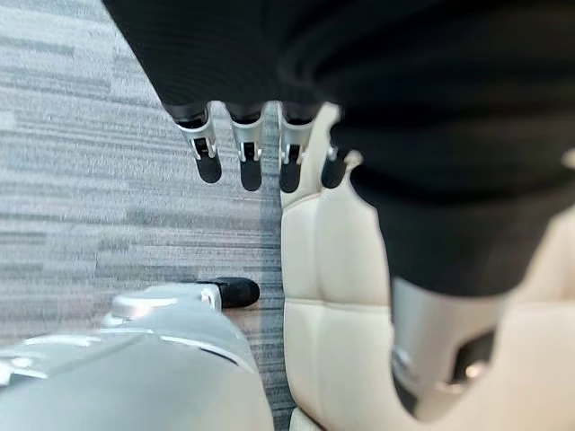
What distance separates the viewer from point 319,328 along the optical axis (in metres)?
0.448

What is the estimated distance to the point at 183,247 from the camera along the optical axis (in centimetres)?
60.1

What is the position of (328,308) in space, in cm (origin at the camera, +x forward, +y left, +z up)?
(42.8, -5.3, -11.6)

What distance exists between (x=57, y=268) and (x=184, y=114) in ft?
1.879

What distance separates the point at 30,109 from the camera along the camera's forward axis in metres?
0.549

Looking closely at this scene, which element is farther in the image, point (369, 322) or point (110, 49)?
point (110, 49)

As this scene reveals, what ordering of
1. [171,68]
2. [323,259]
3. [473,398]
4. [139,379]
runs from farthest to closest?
[323,259] > [473,398] > [139,379] > [171,68]

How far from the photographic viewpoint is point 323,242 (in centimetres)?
45.0

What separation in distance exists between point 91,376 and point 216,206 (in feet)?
1.810

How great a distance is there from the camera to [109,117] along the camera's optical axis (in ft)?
1.943

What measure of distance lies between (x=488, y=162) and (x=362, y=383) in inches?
14.01

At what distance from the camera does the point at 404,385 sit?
0.068 metres

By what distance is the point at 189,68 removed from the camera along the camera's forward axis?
2.78 inches

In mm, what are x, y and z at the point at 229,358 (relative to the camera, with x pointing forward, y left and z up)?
(169, 39, -76)

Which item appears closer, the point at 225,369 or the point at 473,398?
the point at 225,369

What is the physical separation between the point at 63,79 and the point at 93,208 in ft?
0.913

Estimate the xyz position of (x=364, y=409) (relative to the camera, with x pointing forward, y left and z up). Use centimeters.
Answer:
(33.3, -8.3, -21.0)

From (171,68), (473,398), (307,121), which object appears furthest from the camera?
(473,398)

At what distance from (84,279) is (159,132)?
33.6cm

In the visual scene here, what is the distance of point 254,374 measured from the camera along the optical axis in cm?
21.3

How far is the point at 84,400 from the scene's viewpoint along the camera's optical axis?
89 millimetres

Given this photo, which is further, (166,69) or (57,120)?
(57,120)

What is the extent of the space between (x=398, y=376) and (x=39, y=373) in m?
0.130
